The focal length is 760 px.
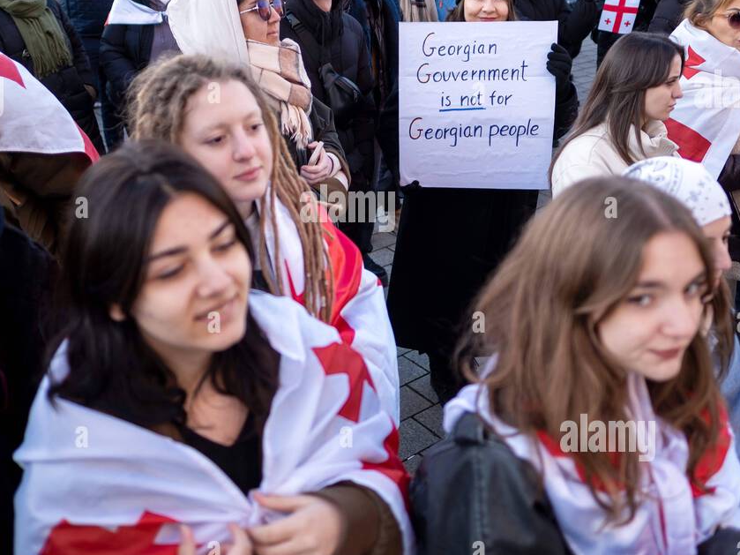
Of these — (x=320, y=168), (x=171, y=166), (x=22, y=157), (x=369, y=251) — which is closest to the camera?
(x=171, y=166)

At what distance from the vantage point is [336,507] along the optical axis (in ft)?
4.63

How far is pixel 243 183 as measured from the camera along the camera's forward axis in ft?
5.85

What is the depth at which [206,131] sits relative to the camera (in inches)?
70.1

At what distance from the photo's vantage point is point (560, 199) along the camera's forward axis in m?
1.48

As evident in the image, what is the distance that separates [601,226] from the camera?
137 centimetres

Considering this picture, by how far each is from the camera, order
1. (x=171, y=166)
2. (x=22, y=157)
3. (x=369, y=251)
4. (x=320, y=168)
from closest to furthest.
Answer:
(x=171, y=166)
(x=22, y=157)
(x=320, y=168)
(x=369, y=251)

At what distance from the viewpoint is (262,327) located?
1.50 meters

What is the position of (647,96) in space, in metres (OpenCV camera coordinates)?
(0.93, -0.61, 2.55)

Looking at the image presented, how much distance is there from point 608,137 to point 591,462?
4.93 ft

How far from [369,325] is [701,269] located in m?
0.81

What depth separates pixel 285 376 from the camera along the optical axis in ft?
4.77

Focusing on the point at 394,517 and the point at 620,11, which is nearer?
the point at 394,517

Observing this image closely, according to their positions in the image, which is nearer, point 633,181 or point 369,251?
point 633,181

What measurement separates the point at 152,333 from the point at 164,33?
12.3 ft

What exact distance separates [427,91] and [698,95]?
1115 mm

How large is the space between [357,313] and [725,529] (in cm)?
94

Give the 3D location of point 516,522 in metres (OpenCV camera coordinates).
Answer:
(0.25, 0.41, 1.30)

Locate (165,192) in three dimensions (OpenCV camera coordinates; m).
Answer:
(-0.35, -0.15, 1.29)

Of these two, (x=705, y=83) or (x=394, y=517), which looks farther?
(x=705, y=83)

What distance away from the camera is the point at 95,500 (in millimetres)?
1271

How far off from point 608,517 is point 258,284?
932 mm

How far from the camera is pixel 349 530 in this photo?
4.65 feet
